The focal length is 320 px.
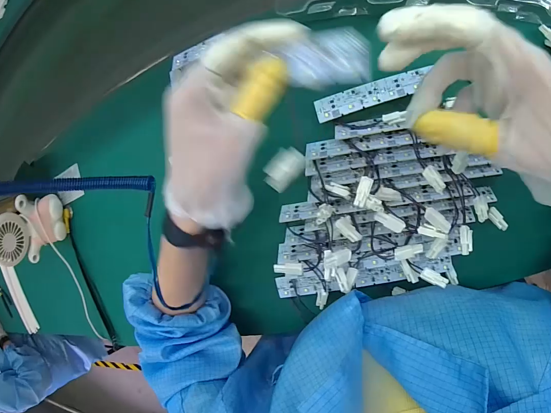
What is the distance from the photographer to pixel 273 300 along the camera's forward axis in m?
0.401

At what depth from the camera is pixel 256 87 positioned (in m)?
0.167

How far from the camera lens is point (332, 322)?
0.245 metres

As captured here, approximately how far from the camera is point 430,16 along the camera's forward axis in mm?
113

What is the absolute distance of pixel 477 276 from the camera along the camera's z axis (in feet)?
0.937

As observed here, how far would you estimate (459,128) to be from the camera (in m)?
0.130

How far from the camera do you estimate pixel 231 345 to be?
1.016 feet

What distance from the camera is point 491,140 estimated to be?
0.405 feet
